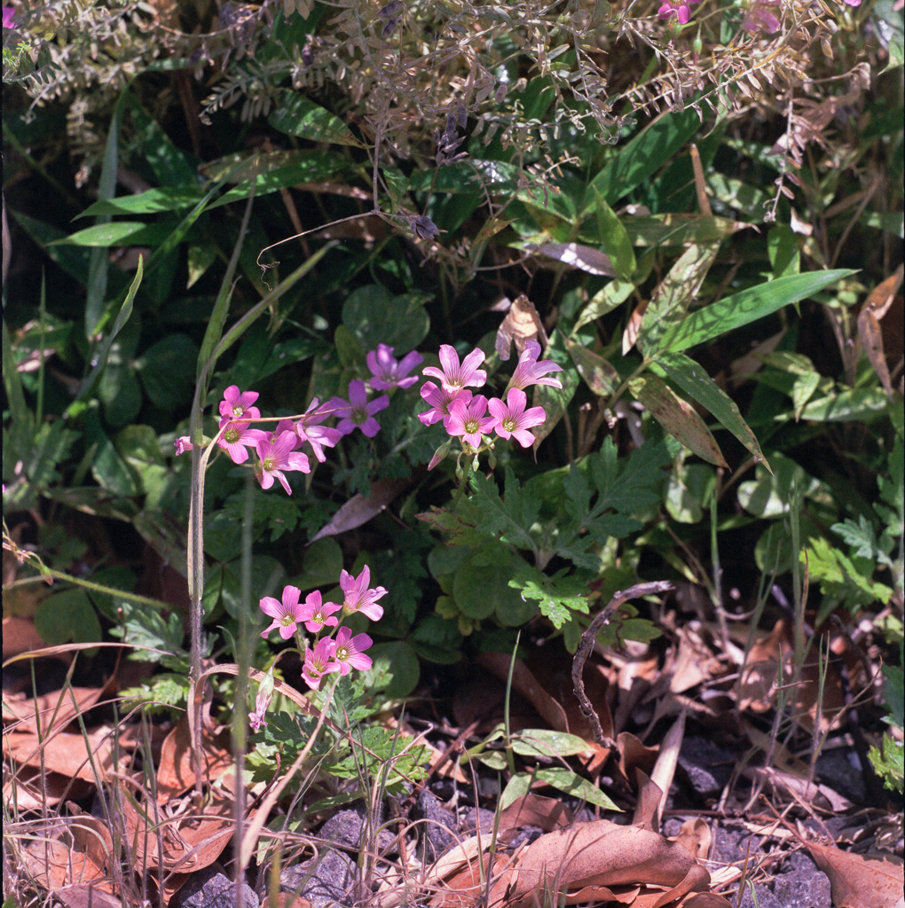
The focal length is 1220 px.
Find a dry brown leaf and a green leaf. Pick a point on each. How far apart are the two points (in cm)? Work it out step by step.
Dry brown leaf: at (519, 328), depth ≈ 40.8 cm
Green leaf: at (746, 308), depth ≈ 40.0 cm
Difference across the image ≈ 7.4 cm
Depth difference = 40.8 - 40.0 = 0.8 cm
Total distance = √(difference across the image² + depth difference²) = √(7.4² + 0.8²) = 7.4 cm
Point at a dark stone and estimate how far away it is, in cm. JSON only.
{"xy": [705, 765], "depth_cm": 41.9}
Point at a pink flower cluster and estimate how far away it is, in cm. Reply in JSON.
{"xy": [327, 618], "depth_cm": 36.5}
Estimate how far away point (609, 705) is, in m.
0.429
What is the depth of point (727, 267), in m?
0.464
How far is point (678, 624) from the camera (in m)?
0.462
